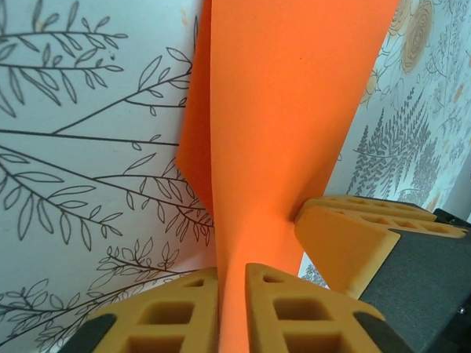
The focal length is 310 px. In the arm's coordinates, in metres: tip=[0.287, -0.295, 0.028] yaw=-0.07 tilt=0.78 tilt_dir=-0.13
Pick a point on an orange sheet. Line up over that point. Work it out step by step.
Orange sheet: pixel (294, 42)
Spot straight below the gripper: (195, 250)
Error right in the picture ~ 0.045 m
Error up in the picture ~ 0.062 m
Picture right, in the arm's axes = (cos(yaw), sin(yaw)) = (cos(-0.07), sin(-0.07)) = (0.998, -0.070)
Picture up, in the arm's axes = (-sin(yaw), cos(yaw)) = (0.070, 0.998)
Move = error right * picture right + error up * picture up = 0.045 * (0.998, -0.070) + 0.062 * (0.070, 0.998) = (0.049, 0.059) m
New position = tip + move = (0.287, -0.295) + (0.049, 0.059) = (0.336, -0.236) m
Distance to move = sqrt(0.049**2 + 0.059**2) = 0.077 m
Lined up to begin with (within 0.02 m)? 0.077 >= 0.02, so no
